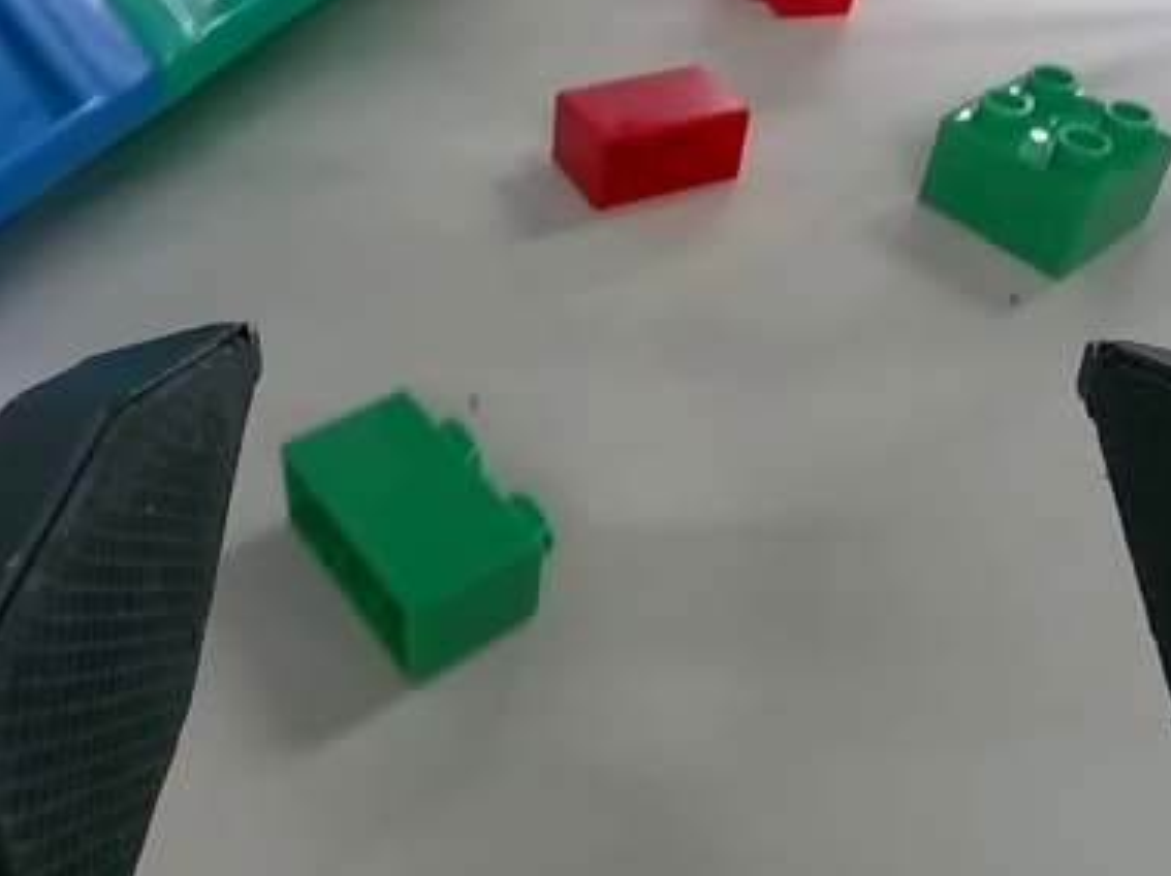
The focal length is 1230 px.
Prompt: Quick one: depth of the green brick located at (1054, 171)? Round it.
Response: 21 centimetres.

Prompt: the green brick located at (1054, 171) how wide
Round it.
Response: 4 centimetres.

